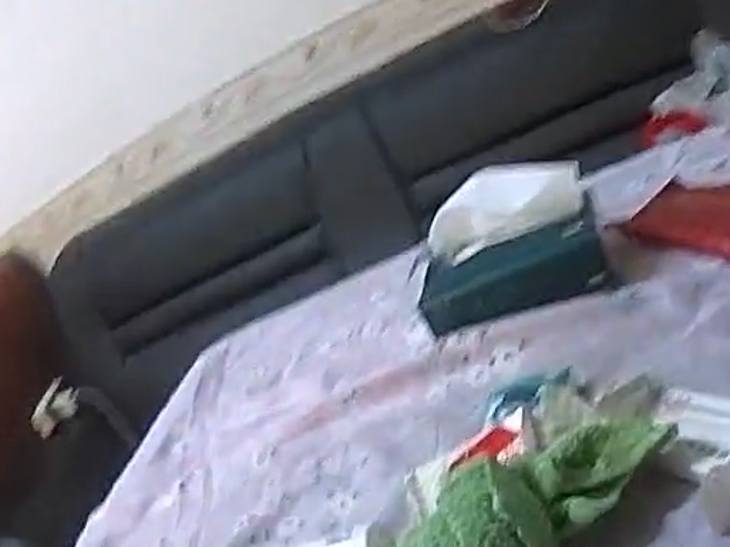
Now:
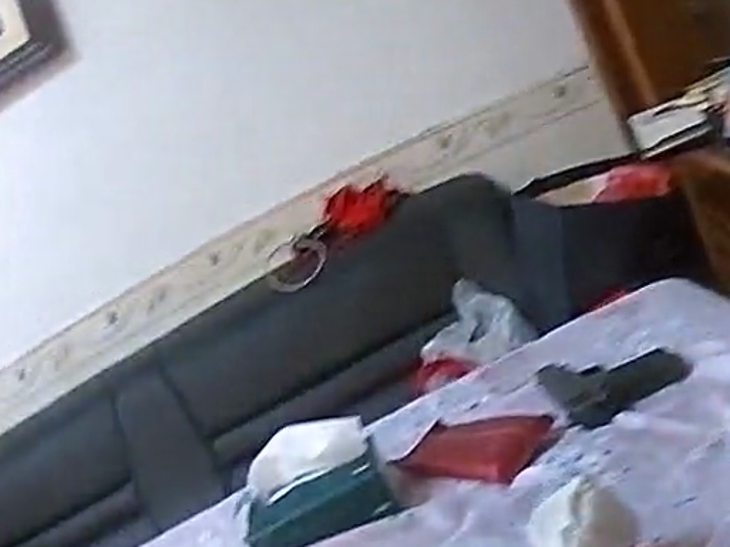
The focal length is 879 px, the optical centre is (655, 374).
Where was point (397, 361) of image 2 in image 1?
[626, 109]
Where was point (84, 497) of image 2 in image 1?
[265, 241]
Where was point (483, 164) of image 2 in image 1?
out of view
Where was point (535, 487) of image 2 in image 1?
out of view
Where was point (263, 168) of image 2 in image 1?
out of view
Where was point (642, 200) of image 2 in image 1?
out of view
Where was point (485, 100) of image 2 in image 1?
out of view
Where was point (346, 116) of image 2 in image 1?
out of view
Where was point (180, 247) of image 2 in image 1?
out of view
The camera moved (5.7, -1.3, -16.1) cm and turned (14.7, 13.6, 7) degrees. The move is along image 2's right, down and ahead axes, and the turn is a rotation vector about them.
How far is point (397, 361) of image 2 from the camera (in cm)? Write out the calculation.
In image 1: (626, 109)
Lens distortion: too large to triangulate
Estimated depth ≈ 172.9 cm
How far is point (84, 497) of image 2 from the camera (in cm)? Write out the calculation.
In image 1: (265, 241)
Lens distortion: too large to triangulate
Estimated depth ≈ 161.0 cm
